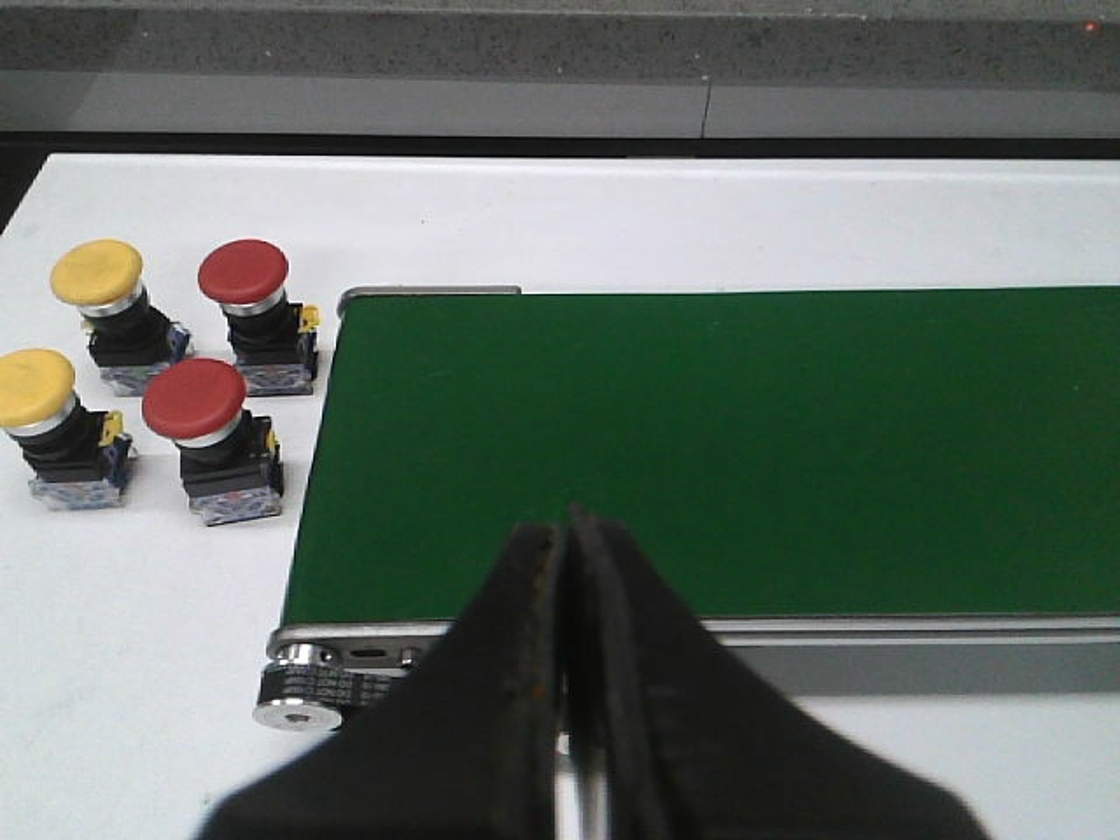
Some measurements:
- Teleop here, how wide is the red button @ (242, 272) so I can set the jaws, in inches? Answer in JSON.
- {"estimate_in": 1.4}
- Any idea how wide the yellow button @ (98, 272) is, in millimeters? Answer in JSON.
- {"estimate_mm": 37}
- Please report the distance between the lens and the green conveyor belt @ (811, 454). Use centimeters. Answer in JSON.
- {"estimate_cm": 32.3}
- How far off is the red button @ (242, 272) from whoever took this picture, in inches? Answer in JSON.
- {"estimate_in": 14.7}
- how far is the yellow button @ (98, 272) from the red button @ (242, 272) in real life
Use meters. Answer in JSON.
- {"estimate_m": 0.061}
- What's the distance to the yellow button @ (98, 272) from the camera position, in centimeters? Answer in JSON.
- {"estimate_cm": 37.2}
